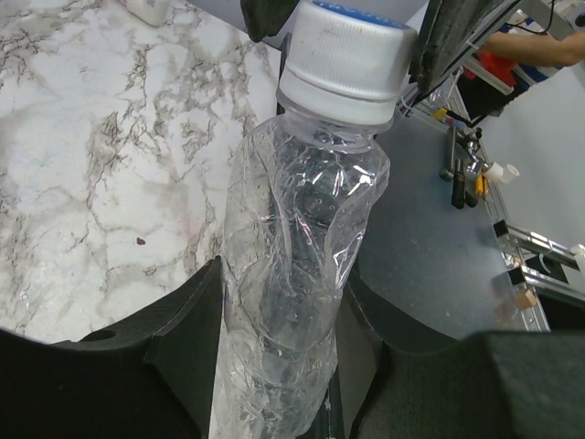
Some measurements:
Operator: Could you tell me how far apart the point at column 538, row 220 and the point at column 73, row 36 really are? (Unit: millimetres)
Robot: My estimate is 2225 millimetres.
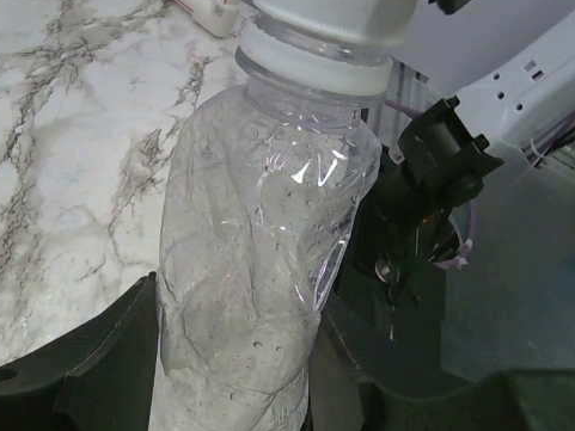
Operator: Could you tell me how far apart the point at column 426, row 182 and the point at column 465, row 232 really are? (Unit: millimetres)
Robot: My estimate is 177 millimetres.
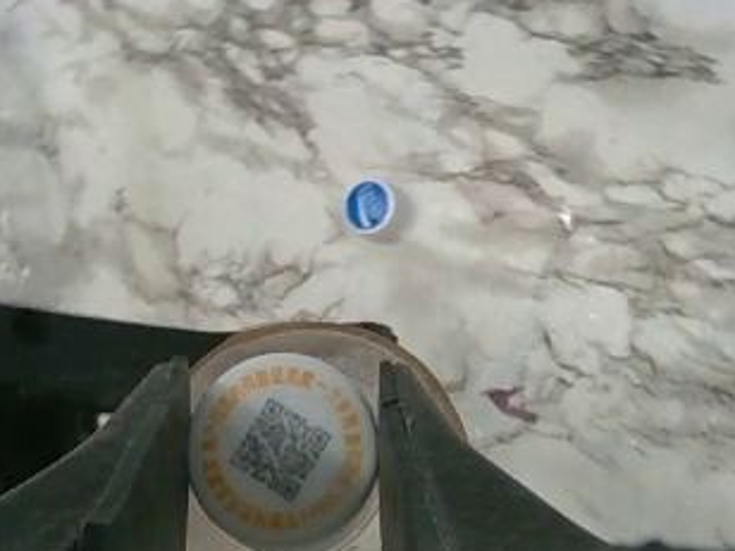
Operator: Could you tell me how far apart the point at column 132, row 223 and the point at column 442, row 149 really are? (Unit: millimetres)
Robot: My estimate is 201 millimetres.
